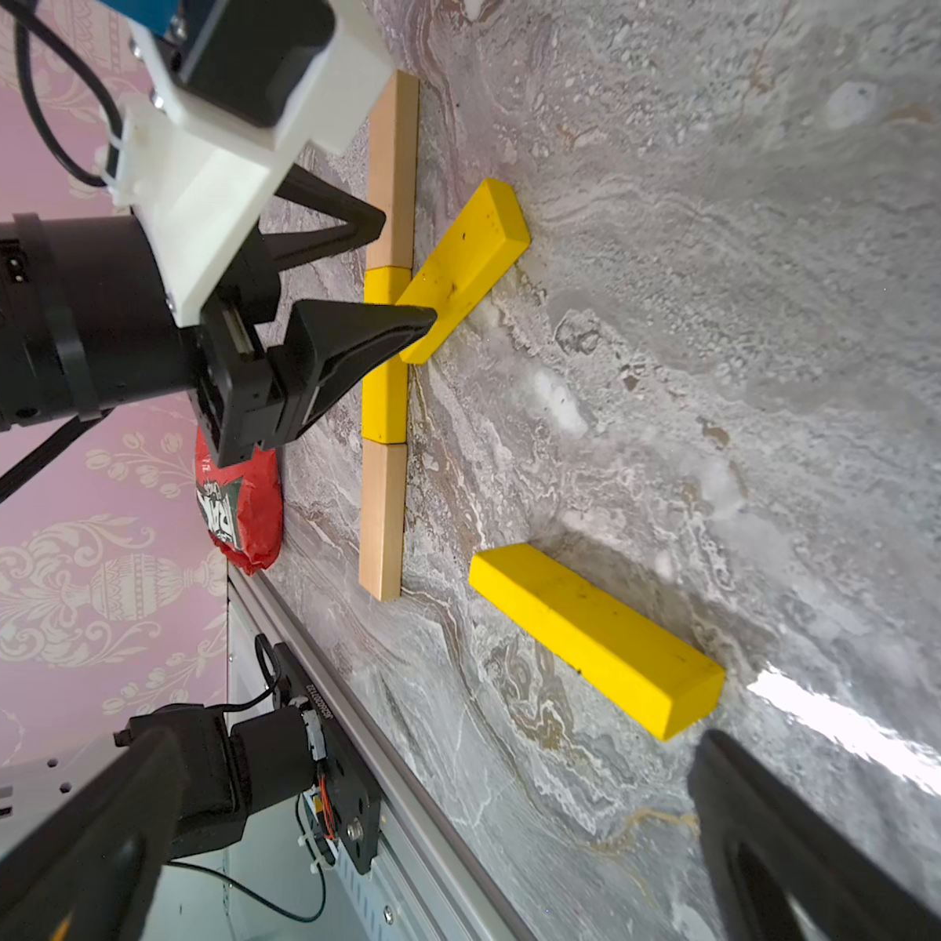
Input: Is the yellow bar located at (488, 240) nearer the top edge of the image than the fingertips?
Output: yes
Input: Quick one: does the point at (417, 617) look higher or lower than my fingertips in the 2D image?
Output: higher
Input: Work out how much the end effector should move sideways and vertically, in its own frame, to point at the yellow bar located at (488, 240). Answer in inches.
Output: right by 0.9, then up by 2.6
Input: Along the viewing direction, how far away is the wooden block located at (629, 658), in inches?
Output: 6.4
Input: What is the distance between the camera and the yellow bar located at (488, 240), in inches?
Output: 8.5
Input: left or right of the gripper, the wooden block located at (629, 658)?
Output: right
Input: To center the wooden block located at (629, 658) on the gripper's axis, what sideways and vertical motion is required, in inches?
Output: right by 2.4, then down by 1.4
